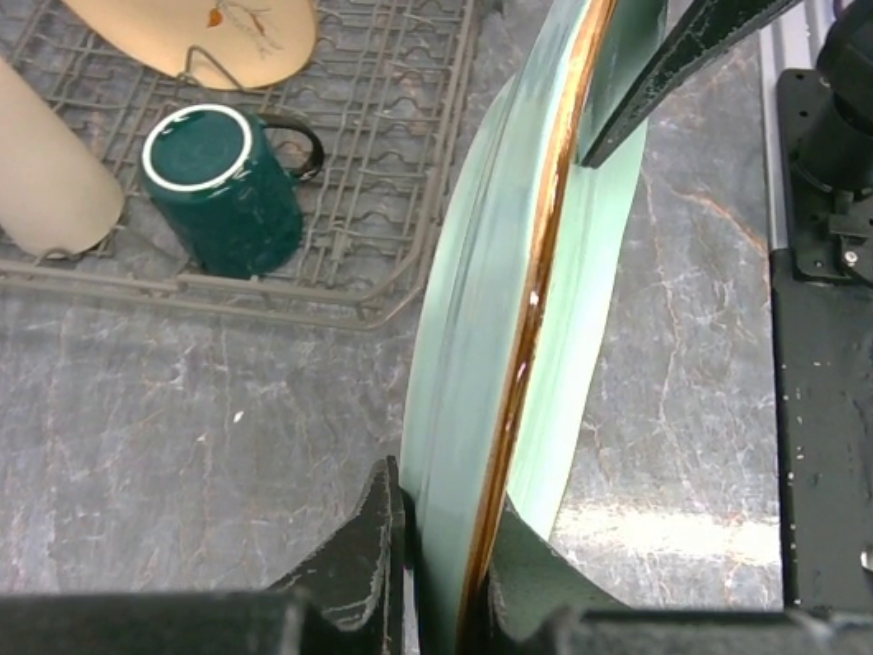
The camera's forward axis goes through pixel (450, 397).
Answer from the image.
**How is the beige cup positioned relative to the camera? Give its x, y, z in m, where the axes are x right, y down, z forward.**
[-0.271, -0.146, 0.415]

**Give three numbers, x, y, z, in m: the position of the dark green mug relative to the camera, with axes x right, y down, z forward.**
[-0.142, -0.131, 0.388]

